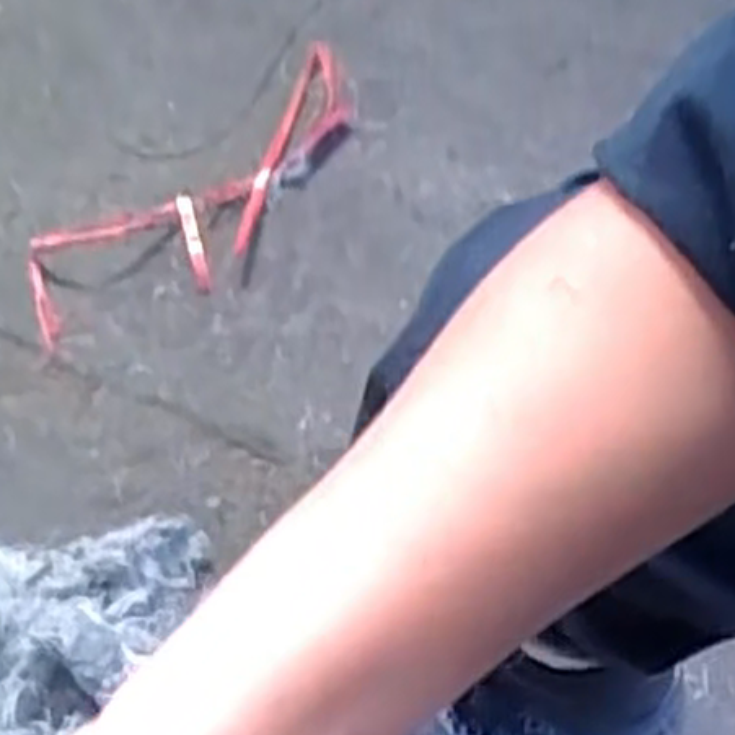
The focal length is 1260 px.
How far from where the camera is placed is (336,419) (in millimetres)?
883

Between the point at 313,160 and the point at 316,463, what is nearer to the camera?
the point at 316,463

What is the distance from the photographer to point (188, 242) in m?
0.970

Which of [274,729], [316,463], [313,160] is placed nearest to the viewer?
[274,729]

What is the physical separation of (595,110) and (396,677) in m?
0.795

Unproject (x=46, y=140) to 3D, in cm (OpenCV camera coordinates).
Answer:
(-26.7, -18.6, 106.4)

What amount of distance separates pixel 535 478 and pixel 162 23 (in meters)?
0.940

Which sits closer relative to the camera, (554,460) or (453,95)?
(554,460)

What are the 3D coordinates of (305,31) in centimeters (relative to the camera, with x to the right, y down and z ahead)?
(-5.3, -28.0, 110.0)

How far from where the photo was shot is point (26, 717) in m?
0.575

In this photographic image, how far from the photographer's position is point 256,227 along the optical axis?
97.1cm

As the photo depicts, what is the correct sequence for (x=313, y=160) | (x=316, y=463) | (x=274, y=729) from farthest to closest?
(x=313, y=160) → (x=316, y=463) → (x=274, y=729)

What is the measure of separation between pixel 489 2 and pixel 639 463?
0.872 m

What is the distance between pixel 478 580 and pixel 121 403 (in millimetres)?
650

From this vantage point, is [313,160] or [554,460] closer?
[554,460]

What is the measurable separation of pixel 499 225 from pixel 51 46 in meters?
0.823

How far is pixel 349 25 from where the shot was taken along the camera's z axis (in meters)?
1.096

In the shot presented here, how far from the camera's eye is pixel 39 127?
1.073 meters

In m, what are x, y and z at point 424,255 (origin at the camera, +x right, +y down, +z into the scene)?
(0.042, -0.082, 0.955)

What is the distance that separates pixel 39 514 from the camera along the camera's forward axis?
2.865ft

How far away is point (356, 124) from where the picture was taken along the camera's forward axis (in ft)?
3.399

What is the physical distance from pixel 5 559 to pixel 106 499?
126 millimetres

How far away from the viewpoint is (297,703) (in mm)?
287
